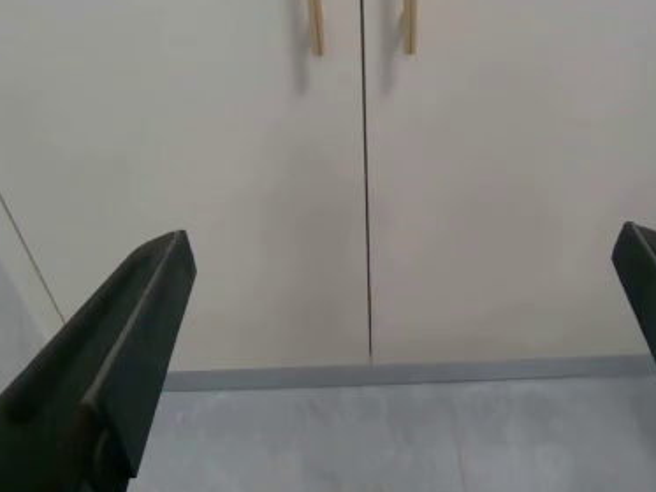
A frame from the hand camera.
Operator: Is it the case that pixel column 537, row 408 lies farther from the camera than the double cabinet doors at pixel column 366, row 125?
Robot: yes
